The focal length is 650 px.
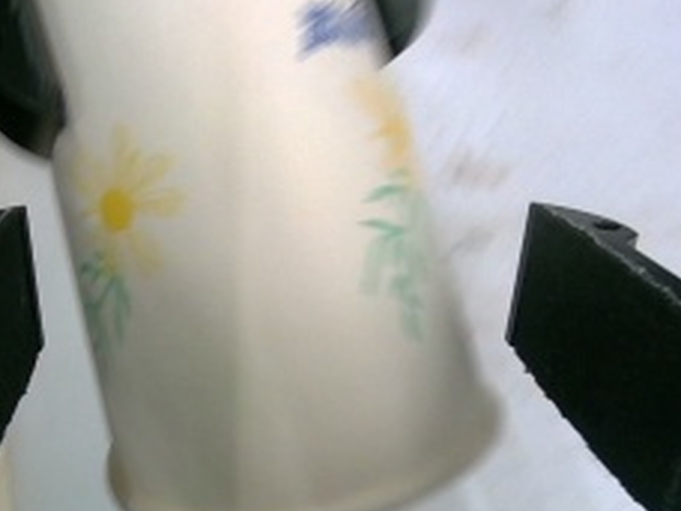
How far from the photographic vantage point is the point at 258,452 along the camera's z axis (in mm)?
94

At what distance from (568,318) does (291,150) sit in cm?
4.7

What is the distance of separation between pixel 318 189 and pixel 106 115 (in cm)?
3.5

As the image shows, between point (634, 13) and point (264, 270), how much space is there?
0.30 m

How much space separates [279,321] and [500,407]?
12.9 centimetres

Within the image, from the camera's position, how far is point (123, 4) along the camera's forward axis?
97 millimetres

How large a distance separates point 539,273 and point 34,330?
0.265 ft

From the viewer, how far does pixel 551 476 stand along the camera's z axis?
195mm

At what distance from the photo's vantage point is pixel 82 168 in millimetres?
99

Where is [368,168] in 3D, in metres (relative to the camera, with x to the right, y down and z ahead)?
(0.004, -0.013, 0.103)

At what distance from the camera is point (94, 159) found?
0.10m

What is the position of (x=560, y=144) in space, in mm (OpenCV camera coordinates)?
(83, -43, 273)

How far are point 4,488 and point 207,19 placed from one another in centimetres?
14.1

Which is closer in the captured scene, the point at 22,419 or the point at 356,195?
the point at 356,195

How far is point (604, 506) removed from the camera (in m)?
0.19

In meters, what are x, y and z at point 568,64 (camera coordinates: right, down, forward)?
(0.095, -0.082, 0.302)

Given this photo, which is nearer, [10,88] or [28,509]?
[10,88]

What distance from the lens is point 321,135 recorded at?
0.329ft

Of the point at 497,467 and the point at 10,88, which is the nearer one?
the point at 10,88

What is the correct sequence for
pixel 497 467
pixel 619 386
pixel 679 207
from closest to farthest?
pixel 619 386
pixel 497 467
pixel 679 207

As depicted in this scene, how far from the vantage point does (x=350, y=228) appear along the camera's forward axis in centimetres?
10.0

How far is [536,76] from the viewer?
29.5 centimetres

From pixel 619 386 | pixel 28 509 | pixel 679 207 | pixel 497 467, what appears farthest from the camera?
pixel 679 207
